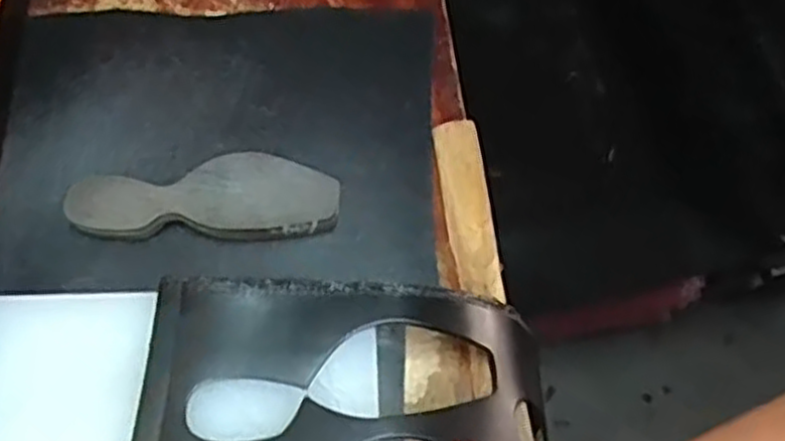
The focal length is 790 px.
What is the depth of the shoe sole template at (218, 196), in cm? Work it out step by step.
Edges: (65, 196), (339, 196)
True span ≈ 21.2 cm
Span in the image = 339 − 65 = 274 px
Distance = focal length × true span / span in the image = 790 × 21.2 / 274 = 61.1 cm
